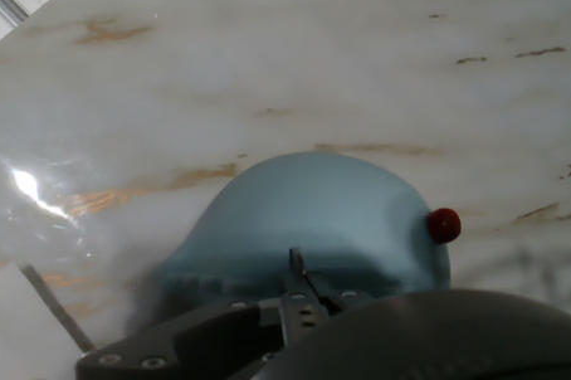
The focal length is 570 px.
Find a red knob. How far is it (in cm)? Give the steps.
Location: (442, 220)
Endpoints: (443, 209), (443, 243)
Size in the image = 243 − 209 = 34 px
Physical size ≈ 1.3 cm
Depth = focal length × physical size / size in the image = 570 × 1.3 / 34 = 21.8 cm
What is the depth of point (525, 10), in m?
0.38
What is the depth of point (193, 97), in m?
0.33
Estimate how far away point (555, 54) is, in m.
0.38
